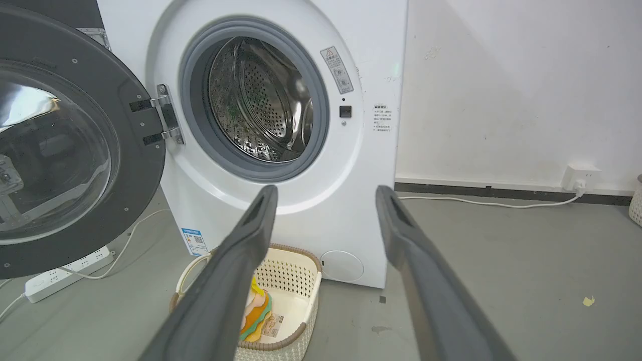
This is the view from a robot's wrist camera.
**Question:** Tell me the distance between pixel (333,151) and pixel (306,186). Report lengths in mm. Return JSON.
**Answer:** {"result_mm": 111}

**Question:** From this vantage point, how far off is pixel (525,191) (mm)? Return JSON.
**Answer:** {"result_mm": 935}

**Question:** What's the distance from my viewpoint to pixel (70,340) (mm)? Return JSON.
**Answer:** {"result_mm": 588}

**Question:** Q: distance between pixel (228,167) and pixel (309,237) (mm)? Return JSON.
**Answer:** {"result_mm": 265}

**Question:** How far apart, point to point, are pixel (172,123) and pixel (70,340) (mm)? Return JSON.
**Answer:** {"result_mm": 622}

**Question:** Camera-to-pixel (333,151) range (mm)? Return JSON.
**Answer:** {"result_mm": 507}

